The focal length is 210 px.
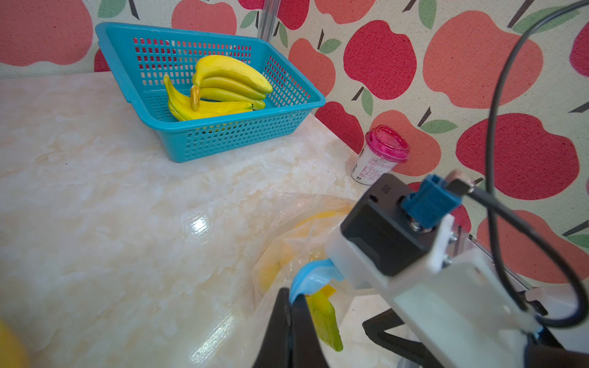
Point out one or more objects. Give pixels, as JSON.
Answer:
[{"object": "banana", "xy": [324, 318]}]

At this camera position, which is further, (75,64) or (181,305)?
(75,64)

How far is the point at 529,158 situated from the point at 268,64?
0.590m

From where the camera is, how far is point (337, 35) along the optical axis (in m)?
0.549

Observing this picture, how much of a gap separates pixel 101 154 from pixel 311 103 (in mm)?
365

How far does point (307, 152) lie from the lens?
49.5cm

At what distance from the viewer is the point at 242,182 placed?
377mm

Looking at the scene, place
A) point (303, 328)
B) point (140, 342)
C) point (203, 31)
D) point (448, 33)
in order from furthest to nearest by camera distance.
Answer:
point (203, 31) > point (448, 33) > point (140, 342) > point (303, 328)

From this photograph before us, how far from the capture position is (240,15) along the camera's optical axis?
0.592 metres

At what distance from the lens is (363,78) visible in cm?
54.5

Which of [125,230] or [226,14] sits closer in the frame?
[125,230]

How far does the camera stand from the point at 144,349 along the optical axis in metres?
0.210

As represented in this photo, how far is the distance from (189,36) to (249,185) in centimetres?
31.2

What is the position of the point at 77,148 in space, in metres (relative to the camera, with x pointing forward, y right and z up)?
(0.309, -0.320, 0.045)

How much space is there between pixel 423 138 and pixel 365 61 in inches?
9.09

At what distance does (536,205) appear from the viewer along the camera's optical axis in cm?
41.6

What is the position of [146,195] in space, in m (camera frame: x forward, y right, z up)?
(0.303, -0.212, -0.021)

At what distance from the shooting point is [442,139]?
1.572 feet
